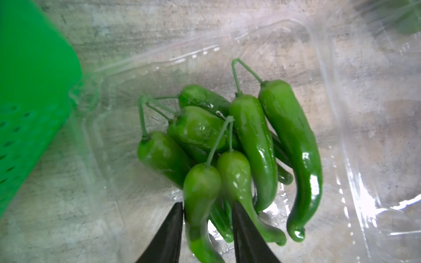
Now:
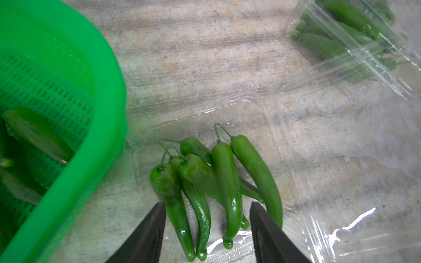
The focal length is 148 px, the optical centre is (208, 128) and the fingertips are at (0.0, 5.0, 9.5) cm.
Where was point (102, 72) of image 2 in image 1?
out of view
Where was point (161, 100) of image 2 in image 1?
[136, 34]
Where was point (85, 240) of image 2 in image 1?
[31, 231]
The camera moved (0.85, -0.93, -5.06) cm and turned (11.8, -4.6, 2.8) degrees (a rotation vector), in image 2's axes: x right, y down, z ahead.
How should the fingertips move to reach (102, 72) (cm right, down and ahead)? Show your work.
Match in image 1: out of view, so can't triangulate
Depth ≈ 8.5 cm
Right of the camera ≈ -6.1 cm
Down from the camera ≈ -3.0 cm
From the fingertips = (right, down, depth) - fingertips = (-6.1, -3.0, 8.5) - (0.0, 5.0, 9.5) = (-6.1, -8.0, -1.0) cm
Between the fingers? no
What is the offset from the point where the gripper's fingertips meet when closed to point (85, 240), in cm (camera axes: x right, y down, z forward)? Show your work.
Match in image 1: (31, 231)
Lens distortion: small
Corrected for the turn = (31, 231) rotated by (-11.8, 4.6, -2.8) degrees = (35, 281)
Parallax in x = 35 - 85 = -50 px
Pixels from centre = 35 - 208 = -173 px
Depth = (focal length × move right - pixels from centre × move ahead) / parallax = (148 × 0.85 - (-173) × (-5.06)) / (-50) = (125.8 - 875.38) / (-50) = -749.58 / (-50) = 15.0 cm
Right of the camera ≈ -12.6 cm
Down from the camera ≈ 10.7 cm
From the fingertips = (right, down, depth) - fingertips = (-12.6, 10.7, 15.0) - (0.0, 5.0, 9.5) = (-12.6, 5.7, 5.5) cm
Between the fingers? no
